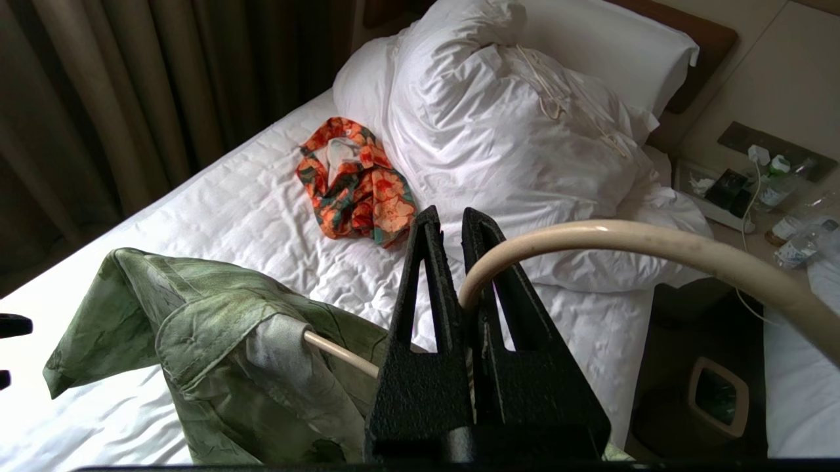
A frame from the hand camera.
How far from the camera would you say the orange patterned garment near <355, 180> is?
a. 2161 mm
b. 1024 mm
b. 1024 mm

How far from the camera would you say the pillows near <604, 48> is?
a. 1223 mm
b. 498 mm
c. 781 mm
a. 1223 mm

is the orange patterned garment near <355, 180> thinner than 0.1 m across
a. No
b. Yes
a. No

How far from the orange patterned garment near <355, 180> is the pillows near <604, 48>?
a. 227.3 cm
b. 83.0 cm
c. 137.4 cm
b. 83.0 cm

